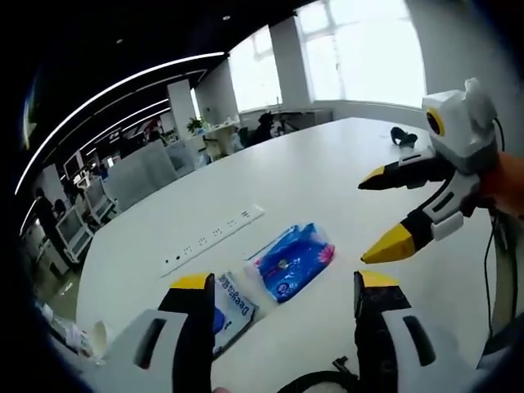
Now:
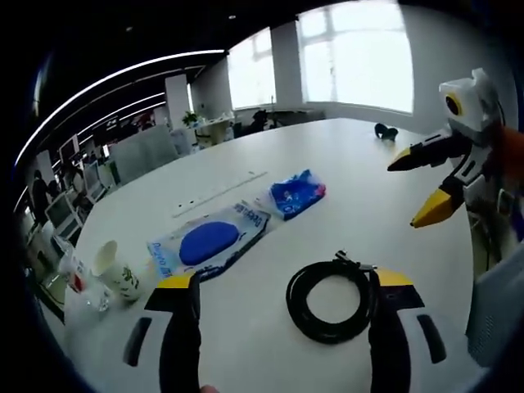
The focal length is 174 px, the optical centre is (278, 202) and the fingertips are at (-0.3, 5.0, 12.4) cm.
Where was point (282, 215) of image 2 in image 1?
[274, 299]
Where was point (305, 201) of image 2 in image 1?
[306, 274]
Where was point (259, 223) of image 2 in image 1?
[246, 311]
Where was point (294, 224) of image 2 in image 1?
[289, 309]
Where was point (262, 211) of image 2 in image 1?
[249, 297]
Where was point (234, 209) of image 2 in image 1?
[220, 281]
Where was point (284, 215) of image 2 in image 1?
[277, 299]
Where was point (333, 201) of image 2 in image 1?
[345, 261]
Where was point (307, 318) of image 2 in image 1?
out of view
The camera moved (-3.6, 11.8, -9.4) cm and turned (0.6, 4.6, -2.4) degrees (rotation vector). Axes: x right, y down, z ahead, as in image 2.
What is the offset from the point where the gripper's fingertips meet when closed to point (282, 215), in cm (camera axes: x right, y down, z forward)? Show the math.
In image 1: (274, 299)
Lens distortion: too large to triangulate
Depth ≈ 31.6 cm
Right of the camera ≈ 0.6 cm
Down from the camera ≈ 2.5 cm
Offset = (right, down, depth) - fingertips = (0.6, 2.5, 31.6) - (-0.3, 5.0, 12.4) = (0.9, -2.5, 19.2) cm
Would the fingertips close on that exact spot? no
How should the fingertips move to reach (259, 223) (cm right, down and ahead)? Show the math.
In image 1: (246, 311)
Lens distortion: too large to triangulate
Depth ≈ 29.2 cm
Right of the camera = (x - centre x) × depth / focal length = (259 - 278) × 29.2 / 174 = -3.2 cm
Down from the camera = (y - centre y) × depth / focal length = (223 - 202) × 29.2 / 174 = 3.5 cm
Offset = (right, down, depth) - fingertips = (-3.2, 3.5, 29.2) - (-0.3, 5.0, 12.4) = (-2.9, -1.5, 16.8) cm
Would the fingertips close on that exact spot? no
